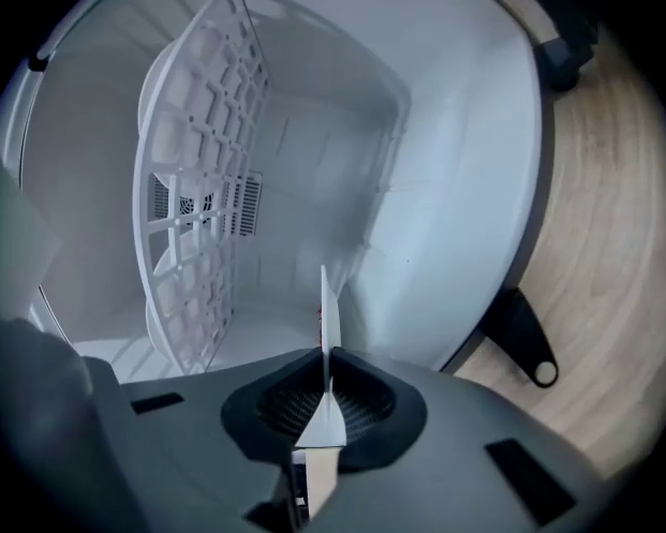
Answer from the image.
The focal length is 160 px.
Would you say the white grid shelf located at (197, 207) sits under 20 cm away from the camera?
Yes.
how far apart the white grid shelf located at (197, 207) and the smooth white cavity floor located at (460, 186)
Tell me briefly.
They're about 18.6 cm apart.
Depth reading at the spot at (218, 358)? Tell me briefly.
Roughly 16.8 cm from the viewpoint.
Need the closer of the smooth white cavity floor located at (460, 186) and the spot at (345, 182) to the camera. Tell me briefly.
That's the smooth white cavity floor located at (460, 186).
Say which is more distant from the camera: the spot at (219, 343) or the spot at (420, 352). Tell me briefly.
The spot at (219, 343) is further away.
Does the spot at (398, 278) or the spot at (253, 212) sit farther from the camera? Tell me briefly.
The spot at (253, 212) sits farther back.
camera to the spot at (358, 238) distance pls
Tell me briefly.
23.6 cm from the camera.
